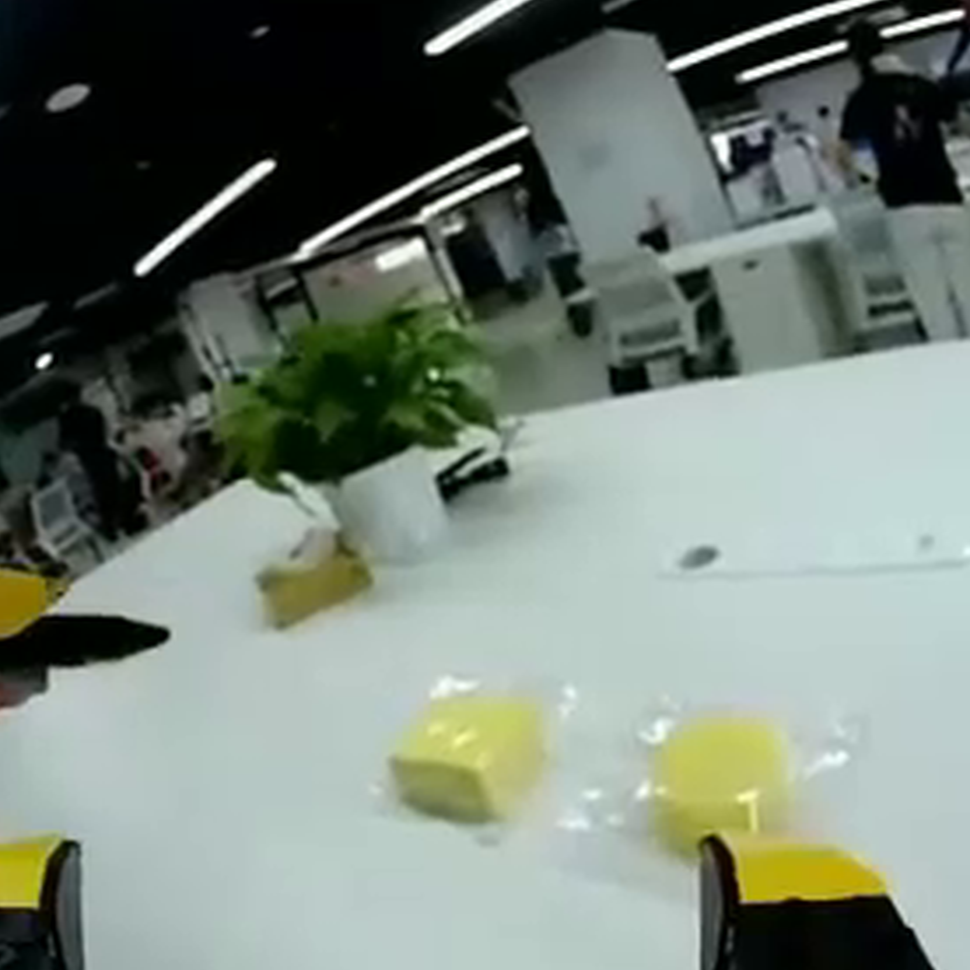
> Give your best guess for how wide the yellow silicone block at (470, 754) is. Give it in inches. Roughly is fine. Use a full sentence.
The yellow silicone block at (470, 754) measures 4 inches across.
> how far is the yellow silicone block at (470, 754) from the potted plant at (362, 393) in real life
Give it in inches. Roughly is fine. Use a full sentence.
The vector from the potted plant at (362, 393) to the yellow silicone block at (470, 754) has a length of 22 inches.
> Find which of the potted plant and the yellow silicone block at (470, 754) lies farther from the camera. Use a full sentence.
Of the potted plant and the yellow silicone block at (470, 754), the one sitting further away is the potted plant.
